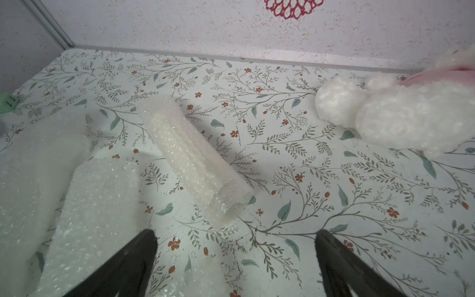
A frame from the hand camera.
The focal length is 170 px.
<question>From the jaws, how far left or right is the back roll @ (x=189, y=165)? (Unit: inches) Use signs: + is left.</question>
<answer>+2.6</answer>
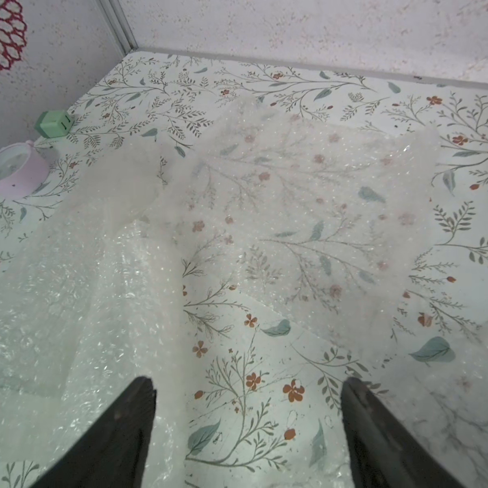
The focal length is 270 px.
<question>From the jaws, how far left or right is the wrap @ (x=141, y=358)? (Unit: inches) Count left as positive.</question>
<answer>+3.1</answer>
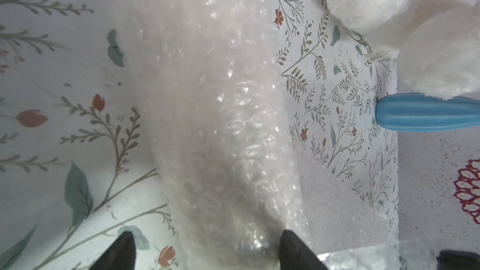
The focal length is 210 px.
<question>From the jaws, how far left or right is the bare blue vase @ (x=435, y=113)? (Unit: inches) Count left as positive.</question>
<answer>-13.0</answer>
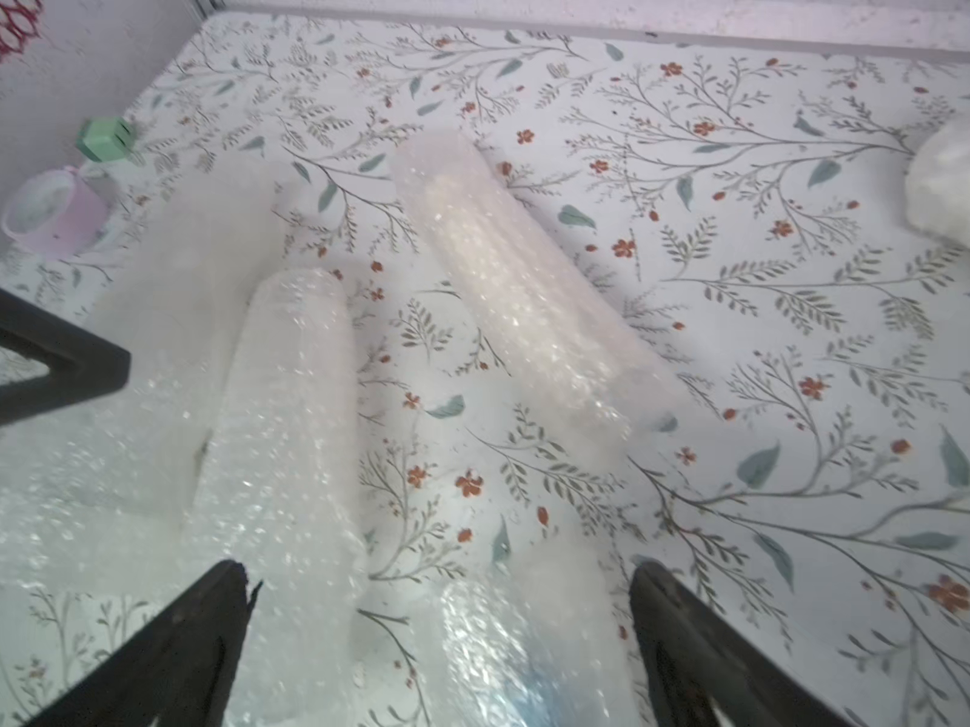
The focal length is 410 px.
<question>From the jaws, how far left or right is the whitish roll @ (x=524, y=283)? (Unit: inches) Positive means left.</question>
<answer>-2.0</answer>
